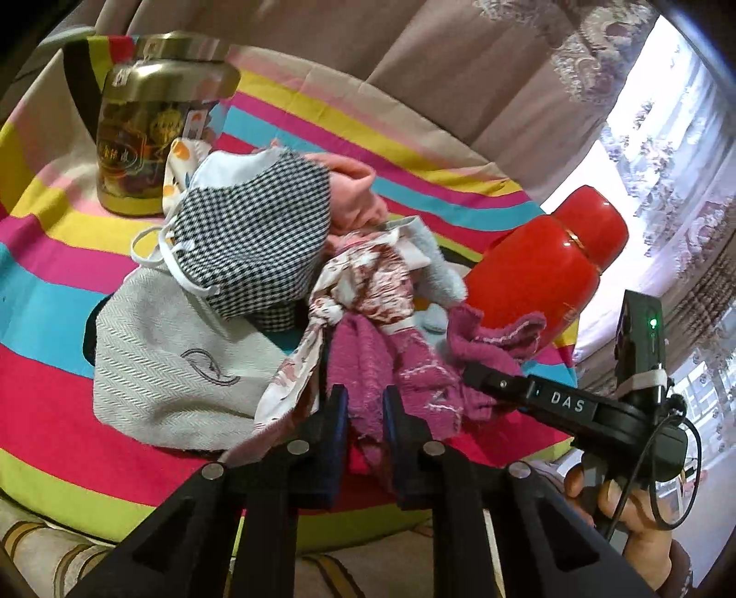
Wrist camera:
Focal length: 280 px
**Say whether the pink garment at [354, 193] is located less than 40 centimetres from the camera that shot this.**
Yes.

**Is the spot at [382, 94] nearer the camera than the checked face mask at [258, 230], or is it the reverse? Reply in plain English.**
The checked face mask at [258, 230].

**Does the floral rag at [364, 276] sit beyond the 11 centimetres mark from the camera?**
Yes.

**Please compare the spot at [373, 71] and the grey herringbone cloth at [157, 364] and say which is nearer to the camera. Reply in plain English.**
the grey herringbone cloth at [157, 364]

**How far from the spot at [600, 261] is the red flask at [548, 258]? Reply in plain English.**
My estimate is 6.6 centimetres.

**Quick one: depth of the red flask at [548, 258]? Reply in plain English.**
Estimated at 24.1 centimetres.

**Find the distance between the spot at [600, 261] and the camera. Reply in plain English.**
About 21.7 centimetres from the camera.

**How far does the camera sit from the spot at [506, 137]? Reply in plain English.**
Estimated at 51.4 centimetres.

